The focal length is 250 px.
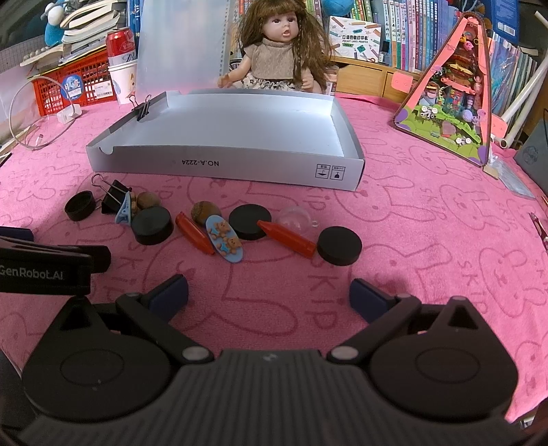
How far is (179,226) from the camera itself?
0.18m

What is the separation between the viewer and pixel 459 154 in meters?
0.33

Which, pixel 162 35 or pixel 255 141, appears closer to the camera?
pixel 255 141

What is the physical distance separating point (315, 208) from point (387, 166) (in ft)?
0.44

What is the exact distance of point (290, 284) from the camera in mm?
161

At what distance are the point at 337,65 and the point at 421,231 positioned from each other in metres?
0.41

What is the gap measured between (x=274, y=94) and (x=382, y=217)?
28.4 cm

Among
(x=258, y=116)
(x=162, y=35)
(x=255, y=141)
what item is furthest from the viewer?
(x=162, y=35)

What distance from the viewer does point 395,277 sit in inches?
6.52

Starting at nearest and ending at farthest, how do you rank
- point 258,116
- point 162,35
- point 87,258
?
1. point 87,258
2. point 258,116
3. point 162,35

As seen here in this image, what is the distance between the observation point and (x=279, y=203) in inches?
8.69

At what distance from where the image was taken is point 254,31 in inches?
15.04

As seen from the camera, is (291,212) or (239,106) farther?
(239,106)

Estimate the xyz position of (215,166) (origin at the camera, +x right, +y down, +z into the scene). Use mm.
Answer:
(-51, -48, 232)

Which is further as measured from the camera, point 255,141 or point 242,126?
point 242,126

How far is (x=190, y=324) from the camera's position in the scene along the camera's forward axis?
13.7cm

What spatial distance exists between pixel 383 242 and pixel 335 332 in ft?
0.29

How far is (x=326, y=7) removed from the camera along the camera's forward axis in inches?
15.77

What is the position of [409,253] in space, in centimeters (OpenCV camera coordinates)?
(11.1, 2.8, 18.2)

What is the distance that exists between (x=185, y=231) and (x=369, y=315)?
135 mm

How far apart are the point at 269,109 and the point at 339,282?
1.049 feet

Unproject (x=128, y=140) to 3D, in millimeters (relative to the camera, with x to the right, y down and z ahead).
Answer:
(-196, -106, 300)

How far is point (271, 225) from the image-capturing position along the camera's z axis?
0.19m
